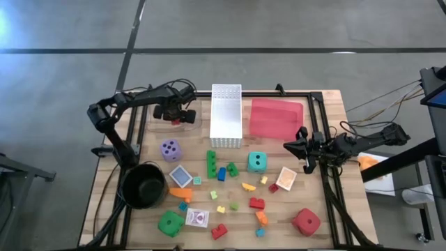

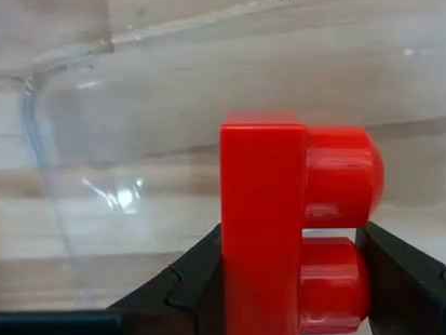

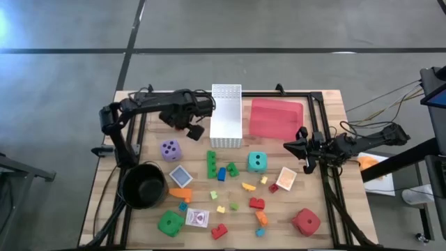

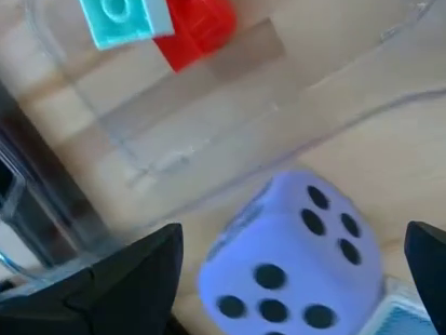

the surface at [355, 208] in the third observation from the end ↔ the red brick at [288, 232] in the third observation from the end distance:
1.7 cm.
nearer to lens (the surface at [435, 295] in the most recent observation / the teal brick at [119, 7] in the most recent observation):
The surface at [435, 295] in the most recent observation.
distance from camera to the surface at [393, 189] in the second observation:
13.5 cm.
